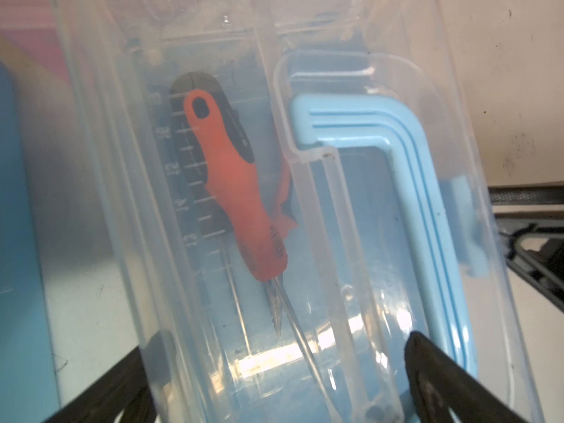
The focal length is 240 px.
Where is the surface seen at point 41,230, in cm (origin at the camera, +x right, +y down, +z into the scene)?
(-16.8, 1.2, 16.9)

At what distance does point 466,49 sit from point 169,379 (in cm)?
37.4

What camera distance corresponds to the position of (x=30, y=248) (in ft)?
0.541

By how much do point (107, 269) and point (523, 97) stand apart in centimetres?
45.0

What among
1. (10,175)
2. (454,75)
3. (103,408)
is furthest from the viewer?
(454,75)

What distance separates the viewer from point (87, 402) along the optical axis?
6.3 cm

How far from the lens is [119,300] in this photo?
0.581 ft

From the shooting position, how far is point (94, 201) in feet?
0.578

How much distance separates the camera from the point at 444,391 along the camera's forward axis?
71mm

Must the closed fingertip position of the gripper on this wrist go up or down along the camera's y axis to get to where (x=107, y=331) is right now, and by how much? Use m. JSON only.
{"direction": "down", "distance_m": 0.032}

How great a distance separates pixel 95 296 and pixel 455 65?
0.390 meters

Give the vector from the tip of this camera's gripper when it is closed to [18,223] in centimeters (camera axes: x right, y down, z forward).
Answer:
(-17.6, -4.2, 6.4)

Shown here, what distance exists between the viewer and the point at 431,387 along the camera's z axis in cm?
7.8

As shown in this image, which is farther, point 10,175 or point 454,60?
point 454,60

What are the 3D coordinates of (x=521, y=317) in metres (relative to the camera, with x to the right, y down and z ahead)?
(0.262, 0.109, 0.252)

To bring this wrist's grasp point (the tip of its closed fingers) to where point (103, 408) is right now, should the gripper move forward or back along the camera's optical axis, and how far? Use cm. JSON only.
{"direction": "back", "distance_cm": 3.1}

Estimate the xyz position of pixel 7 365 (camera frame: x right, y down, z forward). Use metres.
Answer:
(-0.182, 0.096, 0.162)

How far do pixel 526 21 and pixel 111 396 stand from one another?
477mm

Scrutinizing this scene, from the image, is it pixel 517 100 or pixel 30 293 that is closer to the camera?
pixel 30 293

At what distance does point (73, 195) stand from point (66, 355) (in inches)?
4.13

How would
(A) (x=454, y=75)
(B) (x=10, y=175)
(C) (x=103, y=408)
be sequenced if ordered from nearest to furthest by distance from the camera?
(C) (x=103, y=408) → (B) (x=10, y=175) → (A) (x=454, y=75)

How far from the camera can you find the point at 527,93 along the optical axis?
26.9cm

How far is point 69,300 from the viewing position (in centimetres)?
17.1

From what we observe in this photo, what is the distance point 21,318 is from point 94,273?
46mm

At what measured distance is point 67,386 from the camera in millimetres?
169

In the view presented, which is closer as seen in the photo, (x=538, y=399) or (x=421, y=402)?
(x=421, y=402)

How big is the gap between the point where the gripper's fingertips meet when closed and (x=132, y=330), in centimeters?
14.3
